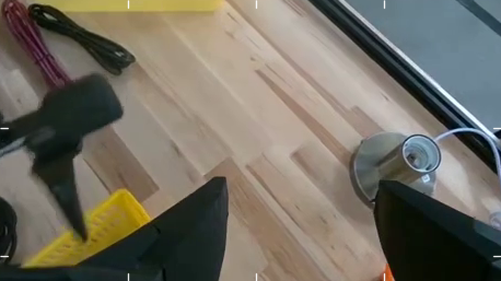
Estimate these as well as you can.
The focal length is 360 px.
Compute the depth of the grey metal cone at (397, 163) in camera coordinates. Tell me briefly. Approximately 37.2 centimetres.
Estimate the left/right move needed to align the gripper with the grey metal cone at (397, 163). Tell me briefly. It's 12.1 centimetres right.
